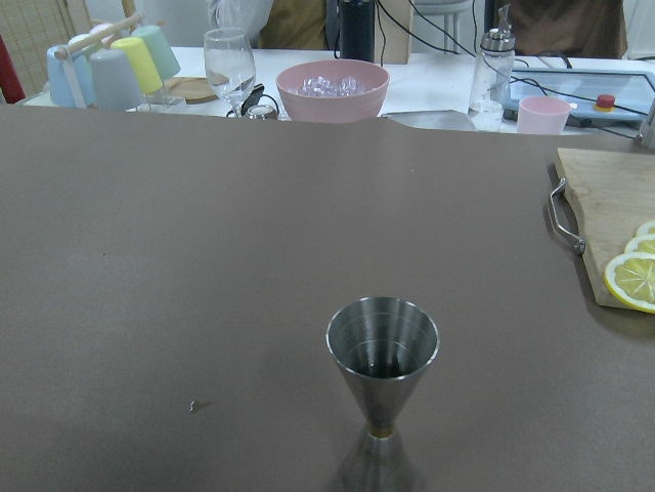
the spot at 539,394 camera range: 0.31m
dist the spot at 288,36 to the spot at 179,441: 1.28m
the spot at 179,441 depth (from camera): 0.29m
farthest of the spot at 288,36 and the spot at 60,95: the spot at 288,36
more distant: the spot at 74,434 or the spot at 635,218: the spot at 635,218
depth of the spot at 577,417: 0.30m
